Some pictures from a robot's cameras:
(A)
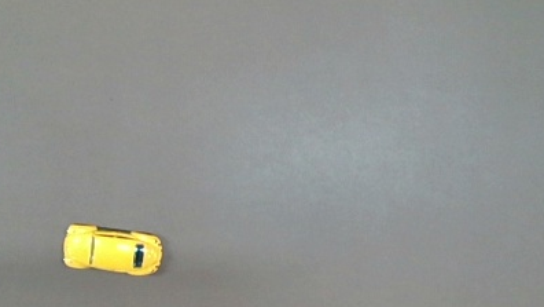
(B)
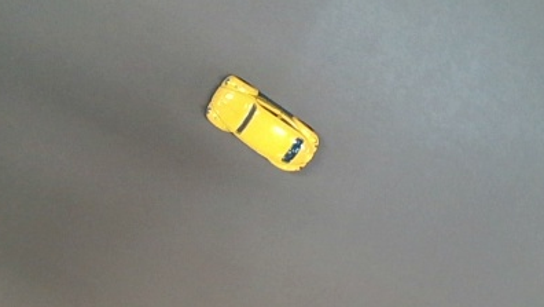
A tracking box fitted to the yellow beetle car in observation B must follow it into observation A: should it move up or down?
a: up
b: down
b
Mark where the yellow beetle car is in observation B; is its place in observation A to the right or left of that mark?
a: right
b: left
b
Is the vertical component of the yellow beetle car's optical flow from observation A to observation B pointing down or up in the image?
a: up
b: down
a
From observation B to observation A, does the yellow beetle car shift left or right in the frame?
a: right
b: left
b
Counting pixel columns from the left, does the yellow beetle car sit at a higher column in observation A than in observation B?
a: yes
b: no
b
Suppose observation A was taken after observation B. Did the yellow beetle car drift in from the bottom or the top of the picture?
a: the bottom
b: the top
b
